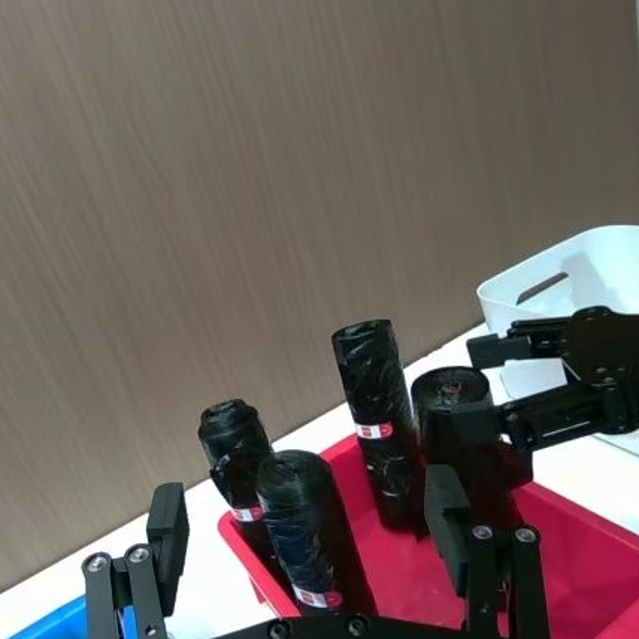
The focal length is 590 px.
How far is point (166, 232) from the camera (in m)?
0.539
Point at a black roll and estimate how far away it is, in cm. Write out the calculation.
Pixel: (306, 521)
Opposite edges: (275, 548), (349, 525)
Size in the image = sqrt((349 - 275)^2 + (548 - 525)^2) = 77 px
Real size ≈ 4.0 cm
Distance = focal length * real size / size in the image = 590 * 4.0 / 77 = 30.6 cm
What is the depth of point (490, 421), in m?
0.270
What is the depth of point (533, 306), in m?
0.594
